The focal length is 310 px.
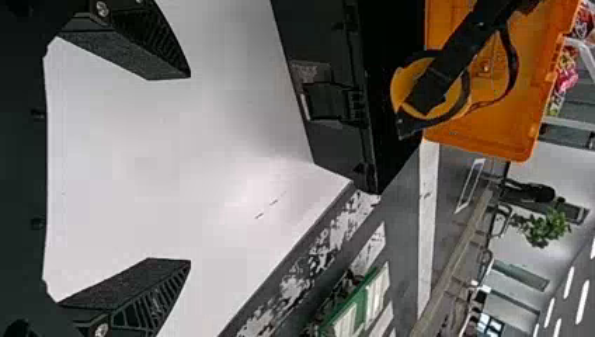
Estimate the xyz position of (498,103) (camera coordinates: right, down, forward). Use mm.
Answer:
(328, -107, 504)

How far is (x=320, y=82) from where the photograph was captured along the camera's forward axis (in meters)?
0.430

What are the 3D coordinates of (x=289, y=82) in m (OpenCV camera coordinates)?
(-0.020, -0.136, 0.487)

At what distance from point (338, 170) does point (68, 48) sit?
1.330 ft

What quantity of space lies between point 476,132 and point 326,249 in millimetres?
1872

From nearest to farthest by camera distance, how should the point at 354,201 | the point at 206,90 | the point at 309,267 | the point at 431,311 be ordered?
1. the point at 206,90
2. the point at 309,267
3. the point at 354,201
4. the point at 431,311

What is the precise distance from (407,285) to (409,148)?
14.855 feet

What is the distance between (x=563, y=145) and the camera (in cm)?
789.7

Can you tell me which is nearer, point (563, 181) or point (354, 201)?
point (354, 201)

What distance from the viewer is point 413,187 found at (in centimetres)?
342.2

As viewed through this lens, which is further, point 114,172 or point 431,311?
point 431,311

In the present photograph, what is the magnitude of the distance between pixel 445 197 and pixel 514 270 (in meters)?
6.972

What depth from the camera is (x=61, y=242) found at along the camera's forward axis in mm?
308

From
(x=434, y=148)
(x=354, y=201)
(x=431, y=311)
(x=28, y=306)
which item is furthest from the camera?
(x=431, y=311)

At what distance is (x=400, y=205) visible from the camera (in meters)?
3.262

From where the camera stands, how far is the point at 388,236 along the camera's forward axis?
3.247 metres

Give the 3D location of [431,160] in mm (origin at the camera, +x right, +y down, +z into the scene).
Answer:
(1564, -78, 3681)

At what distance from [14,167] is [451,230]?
6716 mm

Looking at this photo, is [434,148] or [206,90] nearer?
[206,90]

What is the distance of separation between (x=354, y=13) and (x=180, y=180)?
290mm

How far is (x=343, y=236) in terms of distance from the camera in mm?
2444

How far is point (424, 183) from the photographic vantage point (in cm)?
372.0

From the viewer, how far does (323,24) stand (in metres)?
0.369
